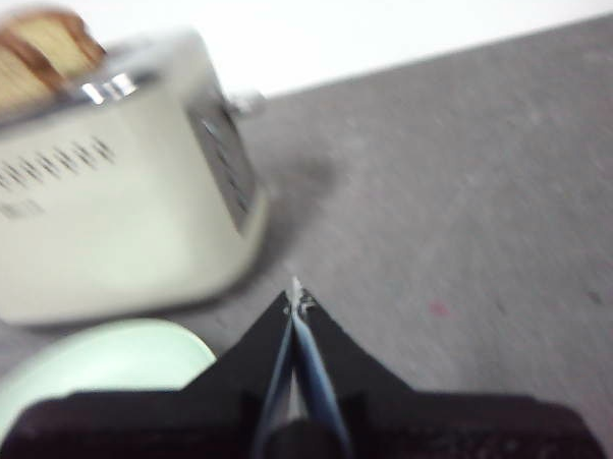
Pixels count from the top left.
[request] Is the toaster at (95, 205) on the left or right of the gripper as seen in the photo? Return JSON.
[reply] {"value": "left"}
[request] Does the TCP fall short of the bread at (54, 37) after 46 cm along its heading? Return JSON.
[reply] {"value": false}
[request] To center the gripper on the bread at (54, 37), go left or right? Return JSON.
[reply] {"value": "left"}
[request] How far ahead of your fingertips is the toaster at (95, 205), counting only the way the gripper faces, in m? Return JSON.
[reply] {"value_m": 0.176}
